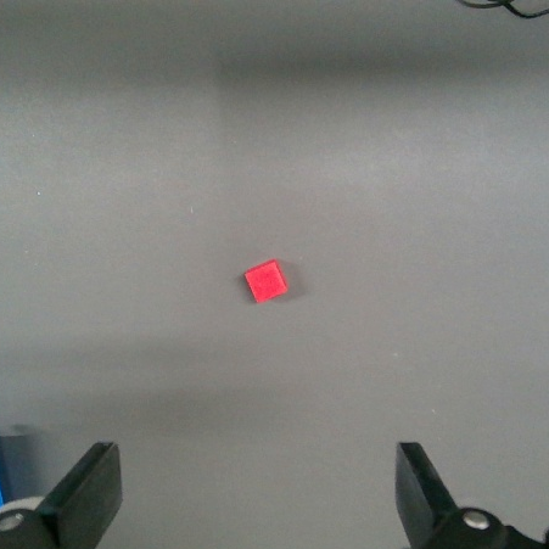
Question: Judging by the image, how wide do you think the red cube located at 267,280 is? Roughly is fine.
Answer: Approximately 4 centimeters.

